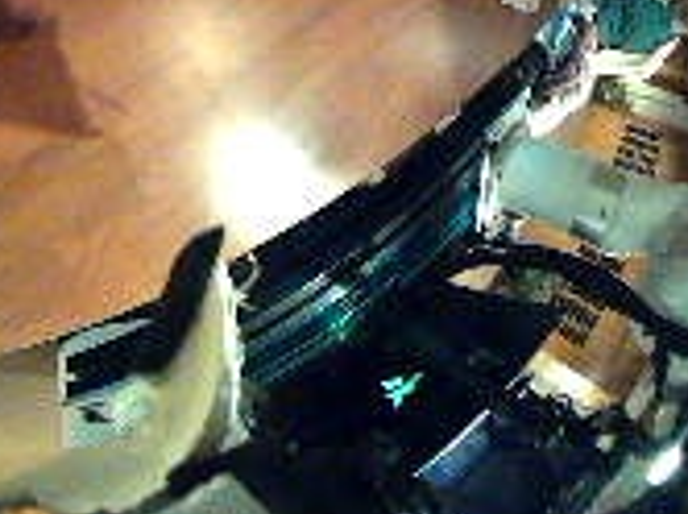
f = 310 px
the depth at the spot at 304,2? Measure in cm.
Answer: 7.4cm
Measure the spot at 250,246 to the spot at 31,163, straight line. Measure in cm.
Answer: 8.4cm
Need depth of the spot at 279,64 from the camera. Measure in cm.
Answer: 8.3cm
